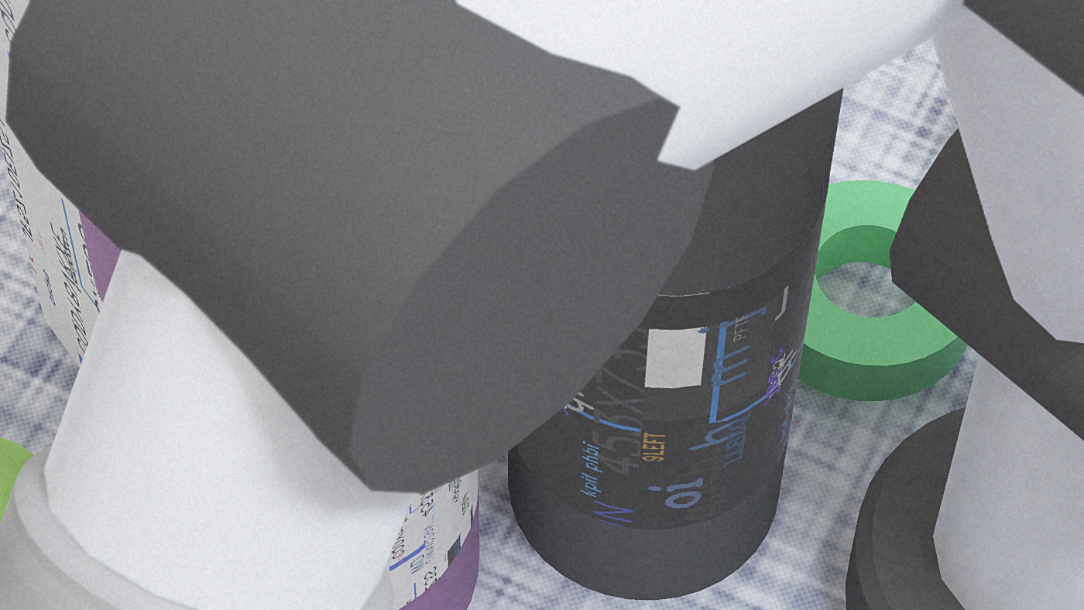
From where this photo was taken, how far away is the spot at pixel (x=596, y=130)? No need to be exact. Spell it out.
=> Four hundred millimetres.
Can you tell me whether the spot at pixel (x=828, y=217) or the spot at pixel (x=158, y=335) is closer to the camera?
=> The spot at pixel (x=158, y=335).
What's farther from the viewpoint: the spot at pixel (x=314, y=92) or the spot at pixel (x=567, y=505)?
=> The spot at pixel (x=567, y=505).
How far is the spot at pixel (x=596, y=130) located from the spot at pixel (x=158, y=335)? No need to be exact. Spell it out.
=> Seventy-seven millimetres.
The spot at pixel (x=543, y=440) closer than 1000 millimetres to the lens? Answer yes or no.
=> Yes.
